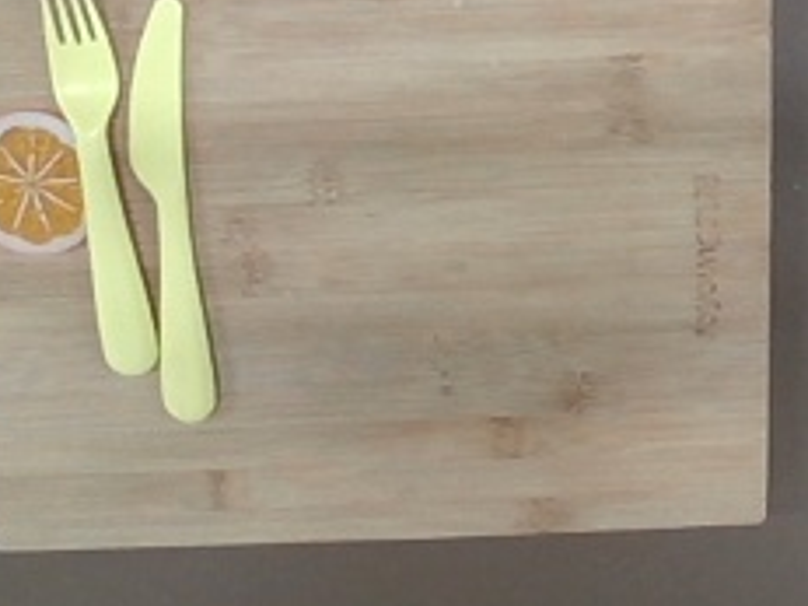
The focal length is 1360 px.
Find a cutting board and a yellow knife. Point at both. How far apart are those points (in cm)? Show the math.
Cutting board: at (480, 187), depth: about 55.0 cm
Yellow knife: at (152, 106), depth: about 53.6 cm
Offset in the image plane: about 13.3 cm
Depth offset = 55.0 - 53.6 = 1.4 cm
Straight-line distance = sqrt(offset in the image plane^2 + depth offset^2) = sqrt(13.3^2 + 1.4^2) = 13.4 cm
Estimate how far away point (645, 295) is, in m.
0.561
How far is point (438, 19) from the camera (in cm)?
53.6
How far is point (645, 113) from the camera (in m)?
0.546
